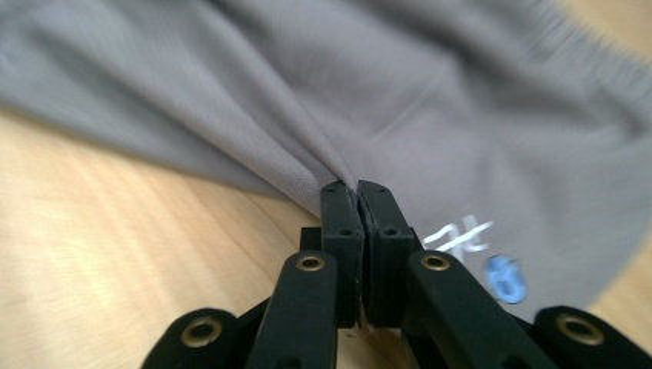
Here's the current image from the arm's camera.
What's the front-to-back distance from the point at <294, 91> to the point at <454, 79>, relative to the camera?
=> 2.5 centimeters
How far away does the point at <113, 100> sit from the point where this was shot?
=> 13.4 centimeters
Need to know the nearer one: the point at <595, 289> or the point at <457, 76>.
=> the point at <595, 289>
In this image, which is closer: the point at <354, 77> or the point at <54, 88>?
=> the point at <54, 88>
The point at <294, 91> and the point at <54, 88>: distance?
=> 9.8 centimeters
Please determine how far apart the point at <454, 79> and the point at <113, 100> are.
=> 17.2 centimeters
